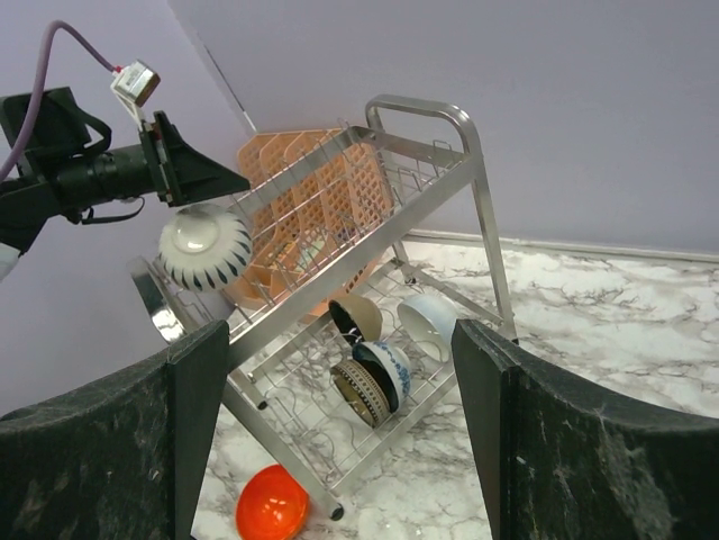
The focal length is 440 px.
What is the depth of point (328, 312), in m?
0.85
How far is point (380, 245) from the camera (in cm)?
47.7
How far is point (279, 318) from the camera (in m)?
0.43
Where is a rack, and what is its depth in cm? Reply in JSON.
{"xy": [281, 394], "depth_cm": 83.3}
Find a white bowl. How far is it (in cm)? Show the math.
Pixel: (206, 244)
Endpoints: (172, 279), (236, 216)
Size in pixels = √((236 - 172)² + (279 - 216)²) = 90 px
True size ≈ 10.3 cm
Depth = focal length · true size / size in pixels = 440 · 10.3 / 90 = 50.4 cm
